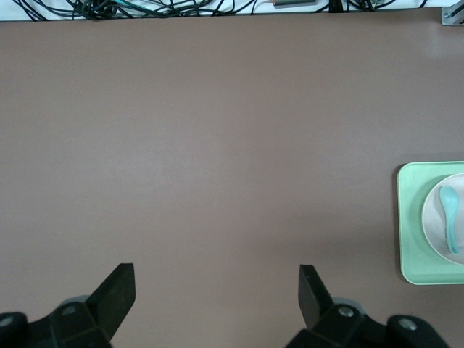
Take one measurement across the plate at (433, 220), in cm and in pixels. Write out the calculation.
Actual size ≈ 16.5 cm
Edge pixels: (442, 180), (442, 257)
Apparent size = 257 - 180 = 77 px
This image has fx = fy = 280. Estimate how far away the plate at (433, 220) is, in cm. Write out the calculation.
Distance from the camera = focal length × actual size / apparent size = 280 × 16.5 / 77 = 60.0 cm
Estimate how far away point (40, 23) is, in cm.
63.4
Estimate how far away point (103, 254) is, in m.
0.62
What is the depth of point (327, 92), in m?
0.62
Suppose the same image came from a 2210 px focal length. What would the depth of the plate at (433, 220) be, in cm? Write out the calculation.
Distance from the camera = focal length × actual size / apparent size = 2210 × 16.5 / 77 = 473.6 cm
